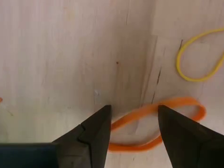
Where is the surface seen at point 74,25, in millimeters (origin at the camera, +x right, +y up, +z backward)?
(-22, 35, -95)

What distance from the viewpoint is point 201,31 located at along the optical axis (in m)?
0.093

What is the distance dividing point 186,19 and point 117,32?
4.3cm

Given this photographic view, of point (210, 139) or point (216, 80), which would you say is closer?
point (210, 139)

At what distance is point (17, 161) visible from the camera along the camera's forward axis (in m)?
0.038

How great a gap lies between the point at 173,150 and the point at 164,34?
6.8 cm

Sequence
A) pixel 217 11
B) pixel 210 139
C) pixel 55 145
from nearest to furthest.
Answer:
pixel 55 145 → pixel 210 139 → pixel 217 11

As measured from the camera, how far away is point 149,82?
0.102 metres

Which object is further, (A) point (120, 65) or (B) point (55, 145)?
(A) point (120, 65)

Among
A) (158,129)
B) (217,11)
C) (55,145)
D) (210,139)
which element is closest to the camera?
(55,145)

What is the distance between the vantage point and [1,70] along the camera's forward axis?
103 mm

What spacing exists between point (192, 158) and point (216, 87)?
0.197 ft

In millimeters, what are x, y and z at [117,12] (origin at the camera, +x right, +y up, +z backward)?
(4, 43, -92)

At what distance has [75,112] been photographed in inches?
4.28

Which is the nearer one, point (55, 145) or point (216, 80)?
point (55, 145)

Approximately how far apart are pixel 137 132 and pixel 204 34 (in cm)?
8.0

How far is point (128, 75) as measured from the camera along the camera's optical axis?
10.1cm

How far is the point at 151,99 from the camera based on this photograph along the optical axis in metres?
0.104

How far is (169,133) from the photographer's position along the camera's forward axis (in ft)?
0.287

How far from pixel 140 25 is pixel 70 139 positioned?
0.073 m

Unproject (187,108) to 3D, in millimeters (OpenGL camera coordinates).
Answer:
(54, -18, -106)

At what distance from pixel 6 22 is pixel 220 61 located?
13.6cm

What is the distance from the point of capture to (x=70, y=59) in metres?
0.100
